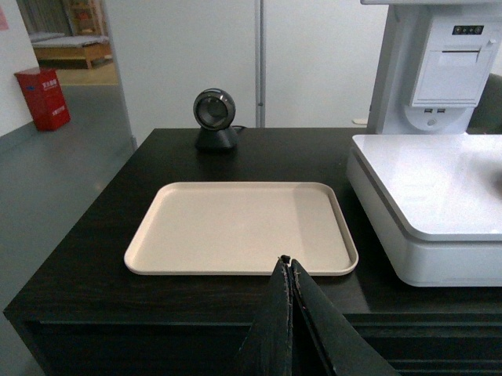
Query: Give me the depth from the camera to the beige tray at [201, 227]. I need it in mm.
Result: 479
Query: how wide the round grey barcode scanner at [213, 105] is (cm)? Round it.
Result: 8
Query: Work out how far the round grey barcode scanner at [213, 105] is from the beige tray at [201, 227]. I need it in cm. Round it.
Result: 32
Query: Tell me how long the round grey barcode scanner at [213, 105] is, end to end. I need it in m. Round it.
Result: 0.13
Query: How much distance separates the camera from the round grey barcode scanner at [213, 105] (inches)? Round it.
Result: 27
